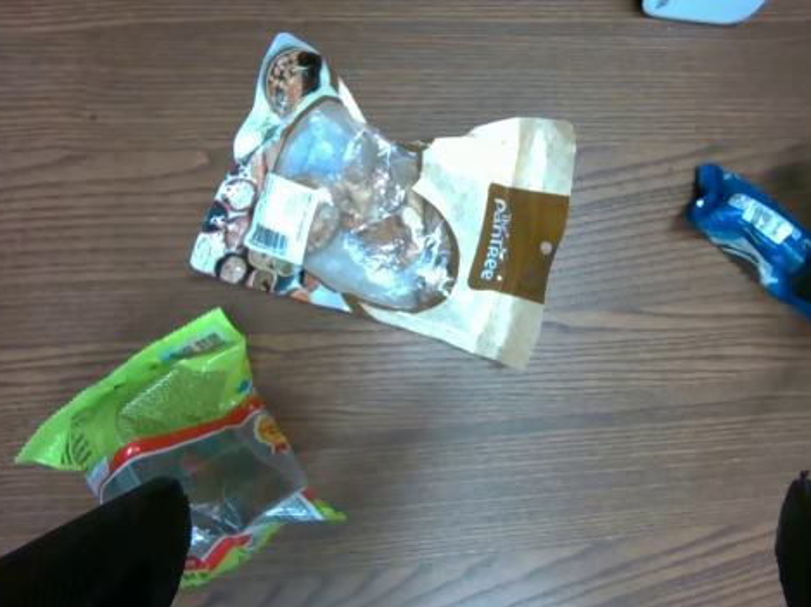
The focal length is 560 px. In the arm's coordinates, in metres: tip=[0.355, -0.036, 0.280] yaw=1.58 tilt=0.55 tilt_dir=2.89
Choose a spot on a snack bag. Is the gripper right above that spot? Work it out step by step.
Snack bag: at (402, 234)
Where the gripper would land: (407, 392)
Offset right in the image ≈ -0.007 m
Offset up in the image ≈ 0.101 m
Image right, in the arm's axes = (cos(yaw), sin(yaw)) = (cos(1.58), sin(1.58)) = (-0.009, 1.000)
Image up, in the arm's axes = (-sin(yaw), cos(yaw)) = (-1.000, -0.009)
Move = offset right × image right + offset up × image up = -0.007 × (-0.009, 1.000) + 0.101 × (-1.000, -0.009) = (-0.101, -0.008) m
Goal = tip + move = (0.355, -0.036) + (-0.101, -0.008) = (0.254, -0.044) m
Length of the move = √((-0.101)² + (-0.008)²) = 0.101 m
Lined up (within 0.02 m)? 0.101 ≥ 0.02, so no
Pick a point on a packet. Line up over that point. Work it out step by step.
Packet: at (737, 215)
Where the gripper would land: (407, 392)
Offset right in the image ≈ 0.224 m
Offset up in the image ≈ 0.125 m
Image right, in the arm's axes = (cos(yaw), sin(yaw)) = (cos(1.58), sin(1.58)) = (-0.009, 1.000)
Image up, in the arm's axes = (-sin(yaw), cos(yaw)) = (-1.000, -0.009)
Move = offset right × image right + offset up × image up = 0.224 × (-0.009, 1.000) + 0.125 × (-1.000, -0.009) = (-0.127, 0.223) m
Goal = tip + move = (0.355, -0.036) + (-0.127, 0.223) = (0.228, 0.187) m
Length of the move = √((-0.127)² + 0.223²) = 0.257 m
Lined up already (within 0.02 m)? 0.257 ≥ 0.02, so no
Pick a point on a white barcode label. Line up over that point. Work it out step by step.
White barcode label: at (279, 222)
Where the gripper would land: (407, 392)
Offset right in the image ≈ -0.081 m
Offset up in the image ≈ 0.105 m
Image right, in the arm's axes = (cos(yaw), sin(yaw)) = (cos(1.58), sin(1.58)) = (-0.009, 1.000)
Image up, in the arm's axes = (-sin(yaw), cos(yaw)) = (-1.000, -0.009)
Move = offset right × image right + offset up × image up = -0.081 × (-0.009, 1.000) + 0.105 × (-1.000, -0.009) = (-0.104, -0.082) m
Goal = tip + move = (0.355, -0.036) + (-0.104, -0.082) = (0.251, -0.118) m
Length of the move = √((-0.104)² + (-0.082)²) = 0.132 m
Lined up already (within 0.02 m)? 0.132 ≥ 0.02, so no
